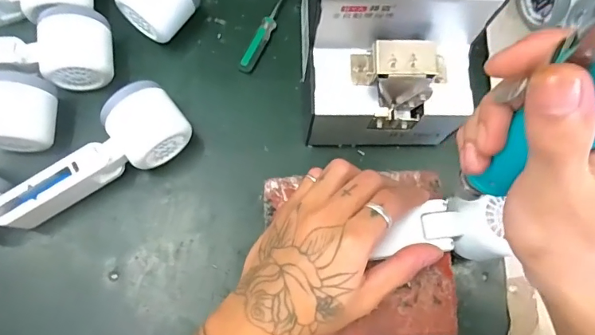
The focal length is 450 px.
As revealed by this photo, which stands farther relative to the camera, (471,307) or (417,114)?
(471,307)

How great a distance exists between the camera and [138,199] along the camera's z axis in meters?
0.395

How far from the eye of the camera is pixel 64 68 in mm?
378

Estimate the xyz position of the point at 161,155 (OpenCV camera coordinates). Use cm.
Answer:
(-11.7, -1.0, 38.0)

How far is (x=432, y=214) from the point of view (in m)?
0.347

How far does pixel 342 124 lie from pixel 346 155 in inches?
1.12

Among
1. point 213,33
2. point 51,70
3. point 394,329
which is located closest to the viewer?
point 394,329

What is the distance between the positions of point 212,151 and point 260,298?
16.5 cm

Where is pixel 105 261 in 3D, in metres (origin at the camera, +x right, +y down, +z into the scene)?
(-0.168, 0.082, 0.384)

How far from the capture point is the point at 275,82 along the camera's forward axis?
42.9 cm

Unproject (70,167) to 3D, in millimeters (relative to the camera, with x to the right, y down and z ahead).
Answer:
(-181, 0, 352)

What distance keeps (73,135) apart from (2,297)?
153 millimetres

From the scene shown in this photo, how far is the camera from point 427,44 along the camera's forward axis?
0.327m

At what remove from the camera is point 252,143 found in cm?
41.1

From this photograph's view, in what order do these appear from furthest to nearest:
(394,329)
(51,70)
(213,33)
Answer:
(213,33) > (51,70) > (394,329)

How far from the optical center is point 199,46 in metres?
0.436

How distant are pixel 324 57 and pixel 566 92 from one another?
20.6cm

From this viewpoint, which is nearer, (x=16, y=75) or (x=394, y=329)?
(x=394, y=329)

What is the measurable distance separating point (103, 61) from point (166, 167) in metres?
0.107

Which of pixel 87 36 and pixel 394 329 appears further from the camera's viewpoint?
pixel 87 36

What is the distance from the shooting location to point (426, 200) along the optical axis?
34.0 cm

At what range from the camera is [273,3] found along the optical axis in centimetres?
44.4

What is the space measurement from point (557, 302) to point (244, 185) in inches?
9.97
